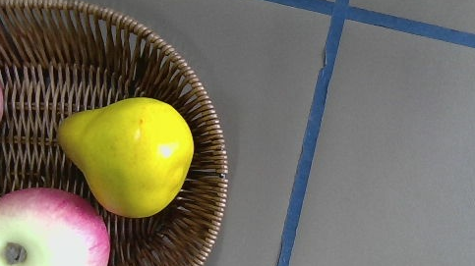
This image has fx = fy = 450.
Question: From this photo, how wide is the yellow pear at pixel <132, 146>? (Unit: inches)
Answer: 2.8

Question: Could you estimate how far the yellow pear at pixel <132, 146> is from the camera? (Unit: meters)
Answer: 0.266

